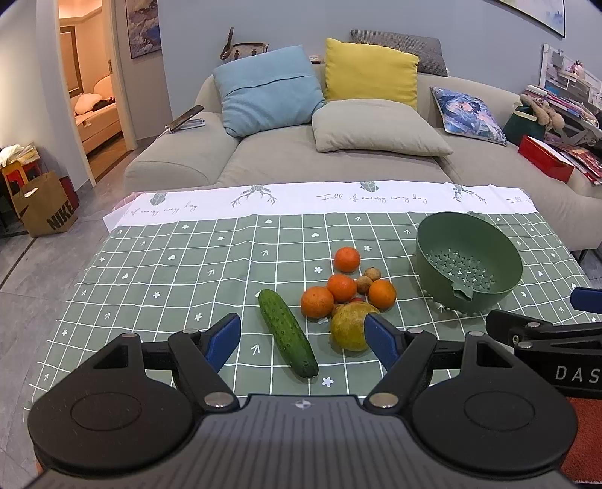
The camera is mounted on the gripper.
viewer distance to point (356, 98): 41.2 in
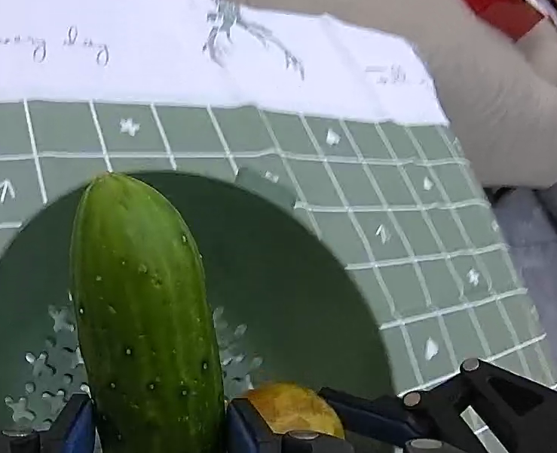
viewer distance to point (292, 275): 11.7 in
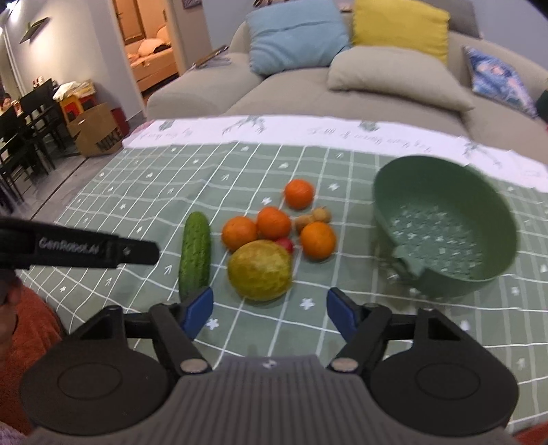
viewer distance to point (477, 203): 10.4 in
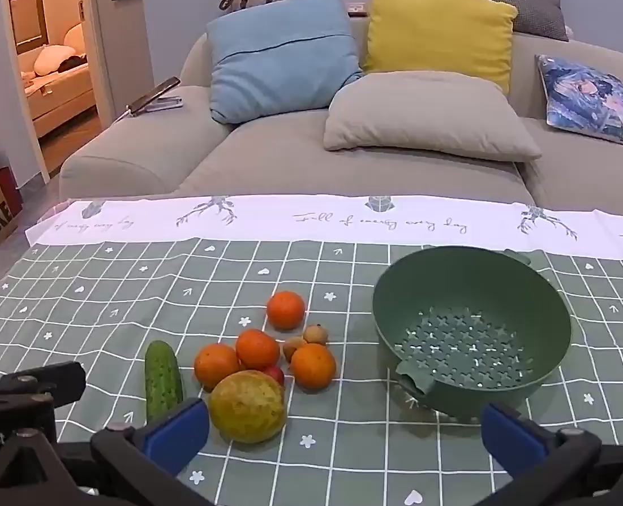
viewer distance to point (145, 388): 14.8 in
